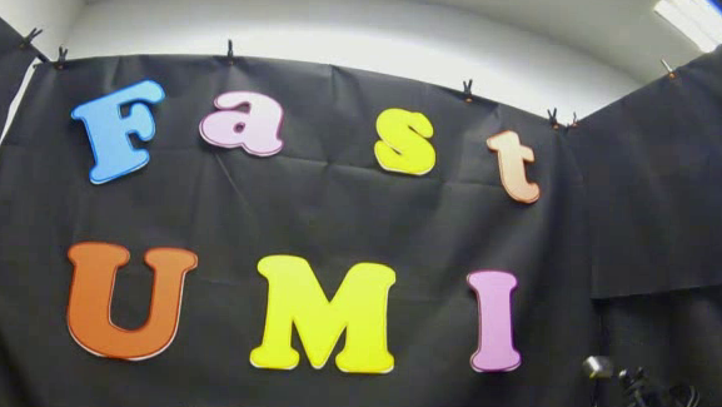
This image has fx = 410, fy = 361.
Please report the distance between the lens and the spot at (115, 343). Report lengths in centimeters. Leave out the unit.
70.1

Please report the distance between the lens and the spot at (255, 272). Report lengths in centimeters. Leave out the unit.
87.9

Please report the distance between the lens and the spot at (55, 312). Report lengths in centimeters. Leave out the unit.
68.4

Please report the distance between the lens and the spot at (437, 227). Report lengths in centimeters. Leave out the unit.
107.0

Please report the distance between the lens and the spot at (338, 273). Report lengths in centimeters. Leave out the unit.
93.6

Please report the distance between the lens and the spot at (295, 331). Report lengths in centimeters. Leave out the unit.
84.4

